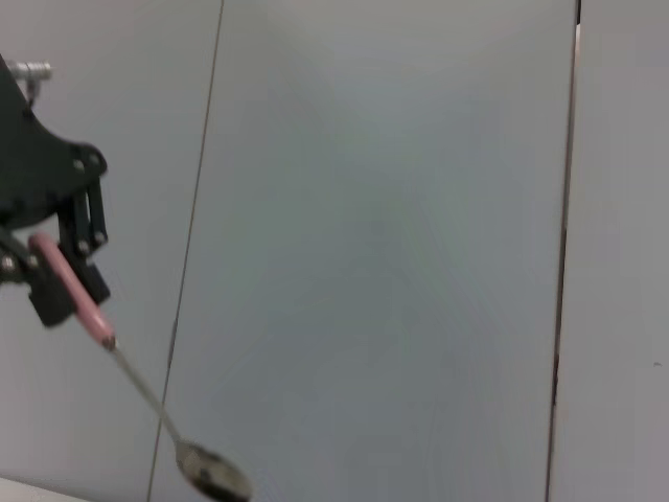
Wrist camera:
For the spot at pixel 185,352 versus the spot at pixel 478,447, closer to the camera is the spot at pixel 478,447.
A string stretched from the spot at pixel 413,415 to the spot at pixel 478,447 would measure 6cm.
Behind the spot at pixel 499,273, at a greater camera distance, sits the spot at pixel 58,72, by 24cm.
